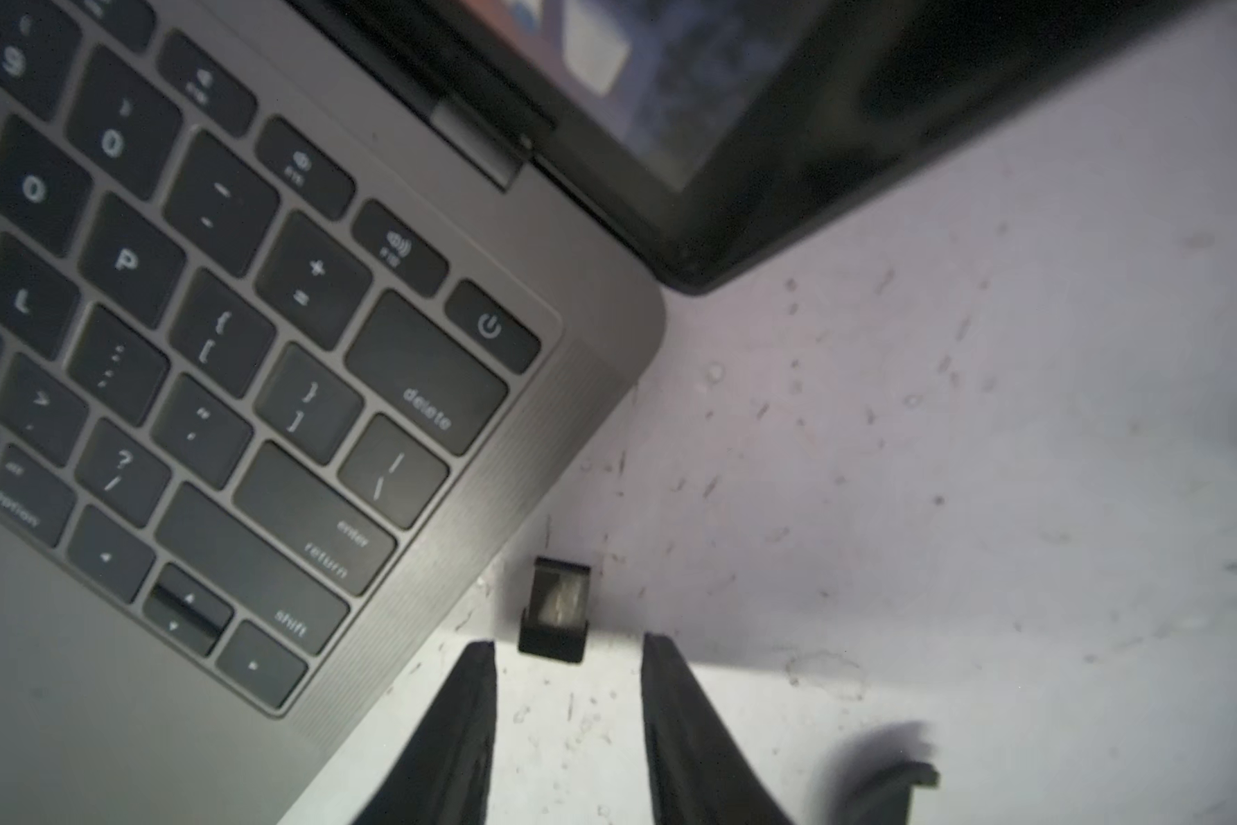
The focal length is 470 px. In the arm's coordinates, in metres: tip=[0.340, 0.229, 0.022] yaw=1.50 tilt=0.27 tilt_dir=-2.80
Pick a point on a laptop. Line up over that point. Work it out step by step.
Laptop: at (301, 240)
Spot straight below the gripper: (569, 647)
Offset right in the picture: about -0.045 m
Offset up in the picture: about 0.077 m
Picture right, in the arm's axes = (cos(yaw), sin(yaw)) = (cos(1.50), sin(1.50)) = (0.071, 0.997)
Picture up, in the arm's axes = (-sin(yaw), cos(yaw)) = (-0.997, 0.071)
Move = offset right * picture right + offset up * picture up = -0.045 * (0.071, 0.997) + 0.077 * (-0.997, 0.071) = (-0.080, -0.039) m
Goal = tip + move = (0.340, 0.229) + (-0.080, -0.039) = (0.260, 0.190) m
Distance to move = sqrt((-0.080)^2 + (-0.039)^2) = 0.089 m
Lined up before moving (within 0.02 m)? 0.089 >= 0.02, so no
